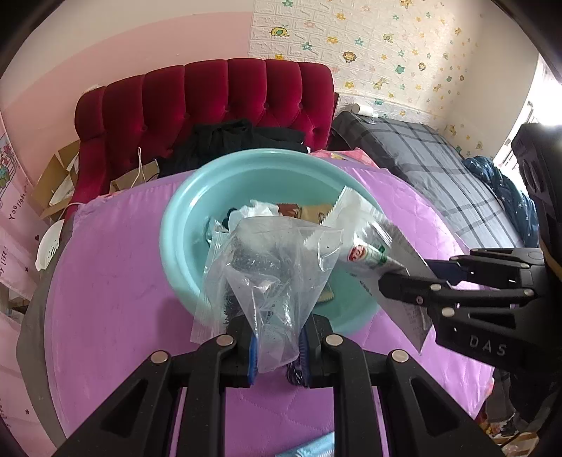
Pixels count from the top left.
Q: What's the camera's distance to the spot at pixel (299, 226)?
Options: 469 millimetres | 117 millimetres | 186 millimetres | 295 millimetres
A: 117 millimetres
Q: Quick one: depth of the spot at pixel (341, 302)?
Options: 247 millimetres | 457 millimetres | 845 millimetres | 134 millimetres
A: 247 millimetres
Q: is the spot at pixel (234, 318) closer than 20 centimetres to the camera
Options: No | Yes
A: Yes
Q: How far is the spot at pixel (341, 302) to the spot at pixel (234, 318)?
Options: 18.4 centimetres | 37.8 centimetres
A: 18.4 centimetres
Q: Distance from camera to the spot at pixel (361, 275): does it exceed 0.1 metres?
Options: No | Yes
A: Yes
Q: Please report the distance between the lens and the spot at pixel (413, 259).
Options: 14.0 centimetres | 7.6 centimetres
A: 14.0 centimetres
